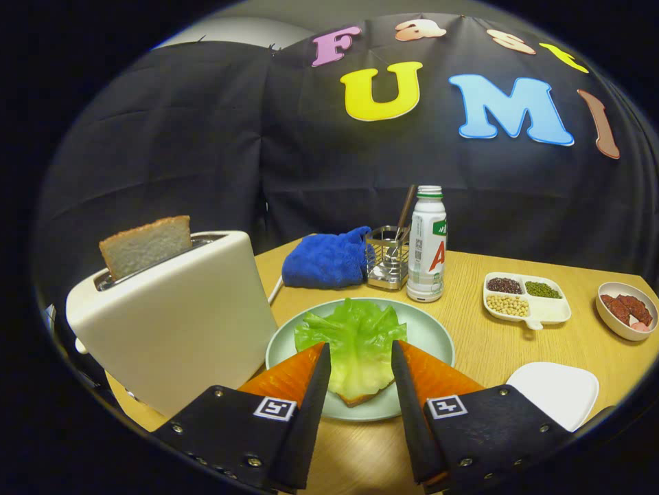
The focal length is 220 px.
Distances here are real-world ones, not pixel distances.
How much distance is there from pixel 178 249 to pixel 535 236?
76.0 cm

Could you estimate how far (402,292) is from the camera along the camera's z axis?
0.38 metres

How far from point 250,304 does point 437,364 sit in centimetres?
18.3

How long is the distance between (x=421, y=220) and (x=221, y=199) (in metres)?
0.86

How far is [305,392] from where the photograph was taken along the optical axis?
8.1 centimetres

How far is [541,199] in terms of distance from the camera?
15.25 inches

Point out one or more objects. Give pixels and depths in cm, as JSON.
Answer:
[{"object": "worktop", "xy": [467, 350], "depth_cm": 20.3}, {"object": "metal holder", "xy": [389, 264], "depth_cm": 39.9}]

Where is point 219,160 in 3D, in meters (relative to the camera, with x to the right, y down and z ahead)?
(-0.492, -0.428, 0.824)

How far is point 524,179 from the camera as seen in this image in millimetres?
407

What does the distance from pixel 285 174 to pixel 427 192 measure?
75.9cm

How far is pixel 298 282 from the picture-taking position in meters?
0.42

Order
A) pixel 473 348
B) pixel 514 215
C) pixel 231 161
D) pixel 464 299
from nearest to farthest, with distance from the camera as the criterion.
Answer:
pixel 473 348, pixel 464 299, pixel 514 215, pixel 231 161

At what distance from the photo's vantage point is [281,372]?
9.9 centimetres

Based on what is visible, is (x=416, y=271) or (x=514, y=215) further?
(x=514, y=215)

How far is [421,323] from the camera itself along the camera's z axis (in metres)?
0.24

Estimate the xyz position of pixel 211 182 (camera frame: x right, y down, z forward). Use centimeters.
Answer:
(-51.2, -31.4, 82.4)

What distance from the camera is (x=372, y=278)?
409mm

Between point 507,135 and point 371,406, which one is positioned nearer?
point 371,406
